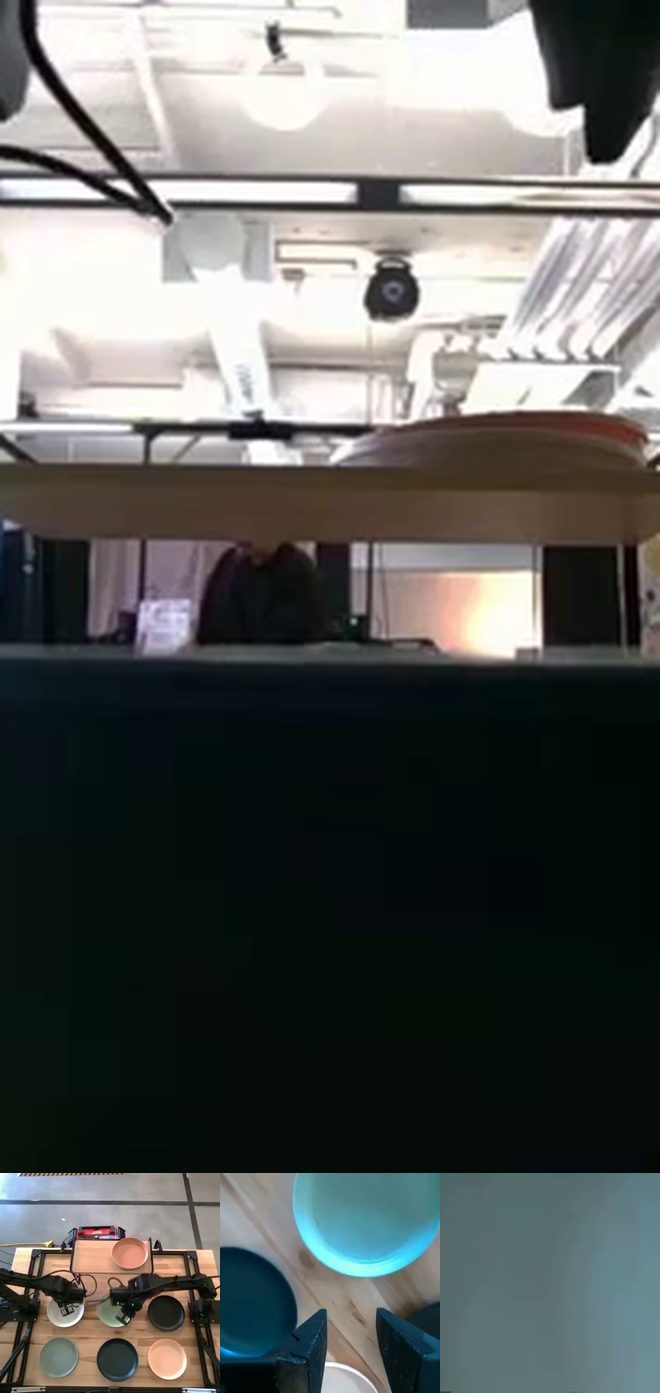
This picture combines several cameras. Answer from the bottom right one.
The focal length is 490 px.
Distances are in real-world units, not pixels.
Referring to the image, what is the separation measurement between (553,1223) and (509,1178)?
26 millimetres

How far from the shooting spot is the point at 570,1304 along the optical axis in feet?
0.70

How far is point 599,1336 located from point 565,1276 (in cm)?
3.0

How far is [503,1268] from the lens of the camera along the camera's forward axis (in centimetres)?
21.3

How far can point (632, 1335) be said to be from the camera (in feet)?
0.70

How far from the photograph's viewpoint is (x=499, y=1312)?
0.718 ft

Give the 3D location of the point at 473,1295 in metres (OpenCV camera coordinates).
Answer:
(-0.034, 0.006, 0.216)

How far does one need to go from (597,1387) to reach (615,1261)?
57 millimetres

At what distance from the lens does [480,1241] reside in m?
0.21

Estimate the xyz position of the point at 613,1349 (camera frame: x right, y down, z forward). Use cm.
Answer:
(2.7, 2.9, 21.5)

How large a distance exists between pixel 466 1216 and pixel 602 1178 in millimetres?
55

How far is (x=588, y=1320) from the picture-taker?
0.702ft

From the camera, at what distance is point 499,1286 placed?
21.6cm

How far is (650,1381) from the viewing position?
0.22 meters

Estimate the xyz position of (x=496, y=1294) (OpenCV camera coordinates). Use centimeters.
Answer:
(-2.4, 0.5, 21.7)

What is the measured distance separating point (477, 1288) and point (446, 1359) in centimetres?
3.5

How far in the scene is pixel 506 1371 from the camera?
0.23 metres
